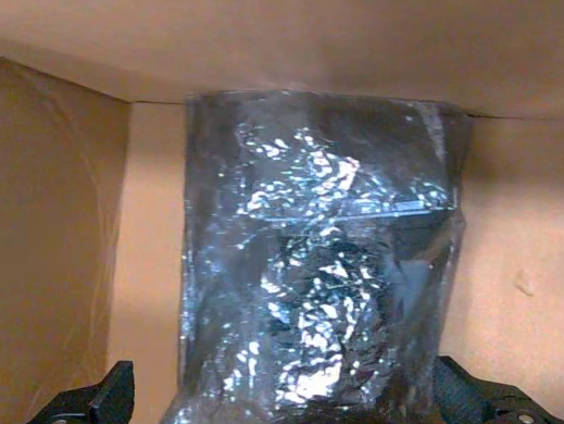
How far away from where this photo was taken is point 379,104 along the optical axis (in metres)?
0.216

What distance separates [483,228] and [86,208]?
0.243 meters

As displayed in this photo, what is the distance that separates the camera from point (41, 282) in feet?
0.822

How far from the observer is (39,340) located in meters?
0.254

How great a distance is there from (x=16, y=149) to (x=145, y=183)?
89mm

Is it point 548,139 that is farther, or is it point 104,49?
point 548,139

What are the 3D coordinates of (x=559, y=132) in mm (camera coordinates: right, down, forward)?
(147, -42, 227)

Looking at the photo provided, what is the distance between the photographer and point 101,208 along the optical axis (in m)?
0.289

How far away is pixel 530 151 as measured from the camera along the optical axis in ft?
0.755

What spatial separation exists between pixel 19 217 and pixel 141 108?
0.366ft

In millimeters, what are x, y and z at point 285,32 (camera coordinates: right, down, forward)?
(1, -61, 143)

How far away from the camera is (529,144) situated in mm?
230

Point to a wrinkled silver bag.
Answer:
(321, 294)

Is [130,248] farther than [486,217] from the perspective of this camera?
Yes

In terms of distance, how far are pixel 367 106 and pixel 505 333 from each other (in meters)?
0.143

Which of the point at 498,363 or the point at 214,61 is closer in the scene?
the point at 214,61

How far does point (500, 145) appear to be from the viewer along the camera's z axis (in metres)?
0.234

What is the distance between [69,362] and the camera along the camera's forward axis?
0.278 metres
